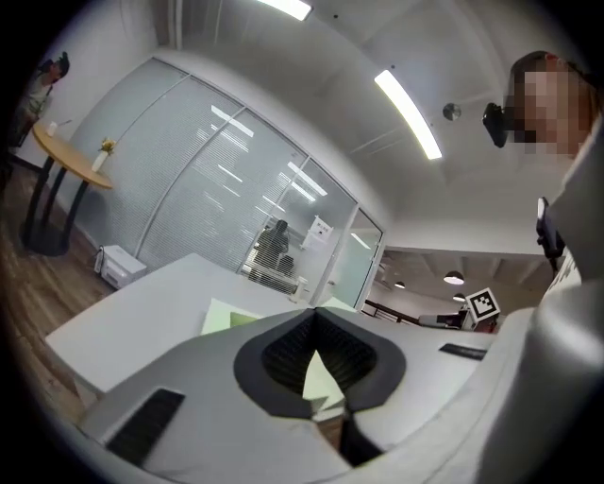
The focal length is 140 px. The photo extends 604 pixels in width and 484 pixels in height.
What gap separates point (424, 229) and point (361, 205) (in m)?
1.270

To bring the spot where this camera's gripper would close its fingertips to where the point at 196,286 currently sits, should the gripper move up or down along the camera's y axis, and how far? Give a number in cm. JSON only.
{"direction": "down", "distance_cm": 12.4}

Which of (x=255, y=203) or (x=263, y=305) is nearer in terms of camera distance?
(x=263, y=305)

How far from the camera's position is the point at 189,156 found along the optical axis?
110.9cm

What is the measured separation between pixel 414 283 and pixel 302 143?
6596 millimetres

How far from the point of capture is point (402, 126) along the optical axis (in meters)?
1.311

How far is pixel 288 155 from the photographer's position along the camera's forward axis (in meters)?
1.654

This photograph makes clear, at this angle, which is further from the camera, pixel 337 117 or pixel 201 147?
pixel 337 117

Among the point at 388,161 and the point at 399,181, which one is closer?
the point at 388,161

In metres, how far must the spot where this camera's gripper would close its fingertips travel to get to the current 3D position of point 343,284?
2.282

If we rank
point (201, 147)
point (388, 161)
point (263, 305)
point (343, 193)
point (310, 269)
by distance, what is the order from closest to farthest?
point (263, 305), point (201, 147), point (310, 269), point (343, 193), point (388, 161)

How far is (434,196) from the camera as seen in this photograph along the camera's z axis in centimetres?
222.0

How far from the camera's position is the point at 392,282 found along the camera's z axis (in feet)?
17.789

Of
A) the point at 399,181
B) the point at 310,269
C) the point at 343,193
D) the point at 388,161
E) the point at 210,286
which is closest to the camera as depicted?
the point at 210,286

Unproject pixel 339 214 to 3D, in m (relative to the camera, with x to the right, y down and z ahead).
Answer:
(0.470, -0.386, 2.084)

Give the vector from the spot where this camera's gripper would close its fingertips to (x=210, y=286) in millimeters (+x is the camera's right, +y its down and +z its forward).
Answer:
(-422, 148, 415)

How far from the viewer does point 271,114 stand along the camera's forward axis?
1.503m

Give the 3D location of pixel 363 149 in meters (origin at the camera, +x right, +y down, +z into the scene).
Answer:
(1.037, -1.671, 2.291)

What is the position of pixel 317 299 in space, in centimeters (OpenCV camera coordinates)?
(13.5, 82.3, 188.9)

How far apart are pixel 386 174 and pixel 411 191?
75.7cm

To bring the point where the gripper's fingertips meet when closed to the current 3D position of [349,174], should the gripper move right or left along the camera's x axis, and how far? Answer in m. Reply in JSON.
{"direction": "right", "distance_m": 0.681}

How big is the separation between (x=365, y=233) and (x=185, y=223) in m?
2.582

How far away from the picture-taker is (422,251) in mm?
2133

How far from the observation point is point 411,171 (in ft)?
7.750

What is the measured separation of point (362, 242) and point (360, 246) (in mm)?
97

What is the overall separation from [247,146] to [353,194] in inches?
66.55

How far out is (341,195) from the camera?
6.859 ft
